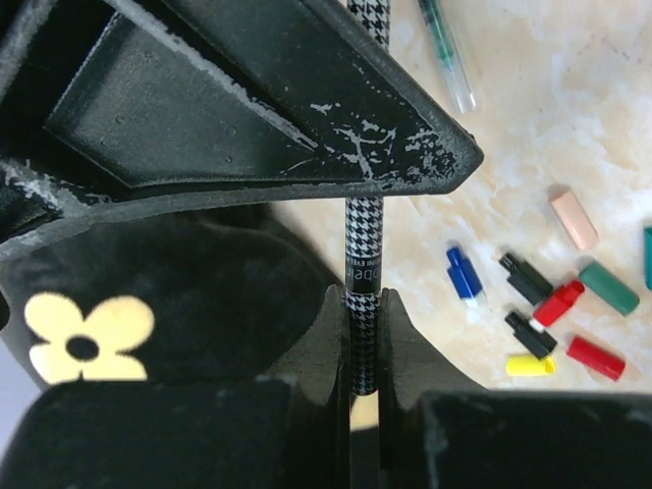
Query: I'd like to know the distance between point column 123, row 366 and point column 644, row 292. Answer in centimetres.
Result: 34.6
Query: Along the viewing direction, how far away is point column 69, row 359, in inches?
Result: 13.8
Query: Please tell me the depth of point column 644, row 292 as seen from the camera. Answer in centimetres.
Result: 20.8
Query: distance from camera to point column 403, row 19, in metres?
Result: 0.236
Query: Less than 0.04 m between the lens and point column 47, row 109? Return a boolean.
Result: false
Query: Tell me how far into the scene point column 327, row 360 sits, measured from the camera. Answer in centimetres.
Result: 8.6
